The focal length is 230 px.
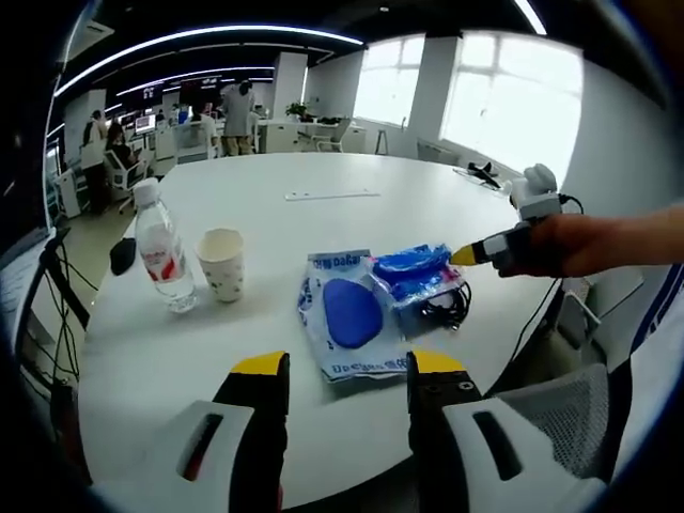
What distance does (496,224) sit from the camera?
68.9cm

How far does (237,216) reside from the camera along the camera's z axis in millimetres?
462

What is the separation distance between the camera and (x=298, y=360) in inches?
9.01

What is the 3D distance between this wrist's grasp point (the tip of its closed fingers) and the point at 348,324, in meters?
0.151

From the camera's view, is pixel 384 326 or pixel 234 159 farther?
pixel 234 159

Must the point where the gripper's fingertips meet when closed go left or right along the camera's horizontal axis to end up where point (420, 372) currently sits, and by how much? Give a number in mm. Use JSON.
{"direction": "right", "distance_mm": 34}

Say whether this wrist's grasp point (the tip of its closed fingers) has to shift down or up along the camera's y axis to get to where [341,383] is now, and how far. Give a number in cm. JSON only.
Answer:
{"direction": "down", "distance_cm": 8.8}

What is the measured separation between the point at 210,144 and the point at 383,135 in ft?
8.307

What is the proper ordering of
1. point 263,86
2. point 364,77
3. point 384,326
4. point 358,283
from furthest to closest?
point 263,86 → point 364,77 → point 358,283 → point 384,326

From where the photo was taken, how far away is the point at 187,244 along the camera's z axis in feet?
1.164

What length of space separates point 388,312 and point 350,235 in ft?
0.675

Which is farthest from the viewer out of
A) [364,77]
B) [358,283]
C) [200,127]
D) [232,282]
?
[364,77]

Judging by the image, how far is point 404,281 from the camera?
277 millimetres

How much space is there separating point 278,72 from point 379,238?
6341mm

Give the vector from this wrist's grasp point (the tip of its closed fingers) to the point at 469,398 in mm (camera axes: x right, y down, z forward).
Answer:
(48, 4, -61)

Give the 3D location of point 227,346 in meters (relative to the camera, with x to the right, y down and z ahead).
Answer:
(-0.143, 0.108, 0.221)

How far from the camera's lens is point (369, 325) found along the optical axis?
0.275 meters

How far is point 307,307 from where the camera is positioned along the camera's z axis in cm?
28.9

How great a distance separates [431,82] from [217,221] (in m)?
3.556

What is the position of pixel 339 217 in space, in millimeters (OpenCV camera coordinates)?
(-22, -87, 521)

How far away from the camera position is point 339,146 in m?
2.849

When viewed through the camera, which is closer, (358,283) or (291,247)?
(358,283)

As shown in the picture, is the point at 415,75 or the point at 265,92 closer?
the point at 415,75

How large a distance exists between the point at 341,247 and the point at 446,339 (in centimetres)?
24.5

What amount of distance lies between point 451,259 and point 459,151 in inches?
113.04

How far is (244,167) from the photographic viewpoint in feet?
2.526

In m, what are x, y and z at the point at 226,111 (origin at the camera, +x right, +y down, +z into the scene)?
(-1.465, -1.708, 1.995)
